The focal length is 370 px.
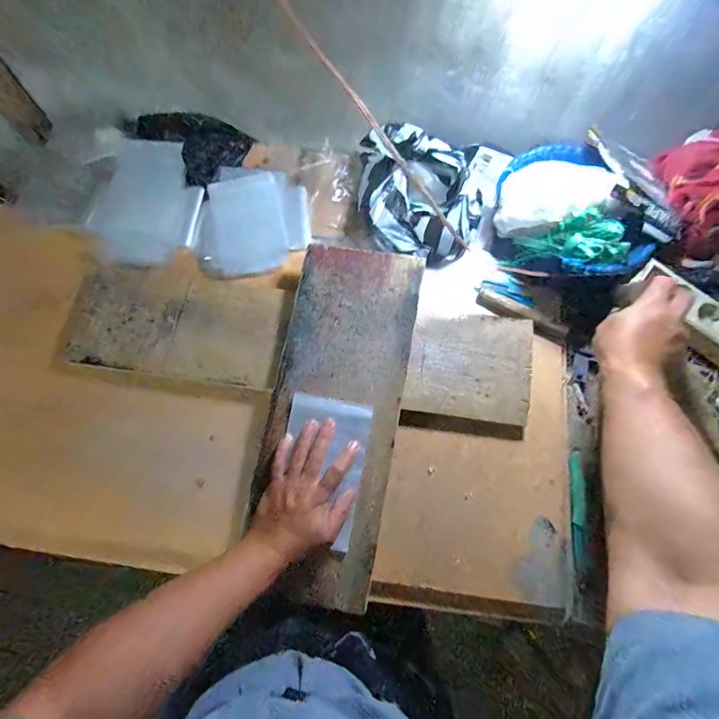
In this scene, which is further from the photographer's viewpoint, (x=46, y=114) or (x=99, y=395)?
(x=46, y=114)

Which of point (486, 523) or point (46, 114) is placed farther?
point (46, 114)

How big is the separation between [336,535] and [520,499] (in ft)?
0.848

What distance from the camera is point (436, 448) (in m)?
0.531

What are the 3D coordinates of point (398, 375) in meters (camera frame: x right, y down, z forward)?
(0.054, 0.022, 0.515)

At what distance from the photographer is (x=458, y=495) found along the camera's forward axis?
52.2 cm

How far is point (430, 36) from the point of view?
0.481m

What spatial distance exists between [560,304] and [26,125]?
98.5cm

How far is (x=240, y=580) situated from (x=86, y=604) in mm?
259

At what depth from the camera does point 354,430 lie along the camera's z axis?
0.501m

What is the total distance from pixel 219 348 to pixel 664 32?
0.687 metres

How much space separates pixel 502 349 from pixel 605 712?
0.410 metres

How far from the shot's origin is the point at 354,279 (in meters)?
0.545

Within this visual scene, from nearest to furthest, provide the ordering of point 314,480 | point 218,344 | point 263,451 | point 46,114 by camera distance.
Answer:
point 314,480 < point 263,451 < point 218,344 < point 46,114

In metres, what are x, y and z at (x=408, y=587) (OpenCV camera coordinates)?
(0.065, 0.300, 0.488)

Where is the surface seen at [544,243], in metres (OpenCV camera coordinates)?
(0.267, -0.167, 0.537)

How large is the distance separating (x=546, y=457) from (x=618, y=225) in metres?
0.323

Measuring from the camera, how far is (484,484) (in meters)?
0.521

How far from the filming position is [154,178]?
0.638 m

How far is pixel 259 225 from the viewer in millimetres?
629

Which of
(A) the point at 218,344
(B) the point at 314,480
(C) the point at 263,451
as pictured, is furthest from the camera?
(A) the point at 218,344

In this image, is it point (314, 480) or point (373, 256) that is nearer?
point (314, 480)

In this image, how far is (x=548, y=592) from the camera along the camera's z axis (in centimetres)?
49.3
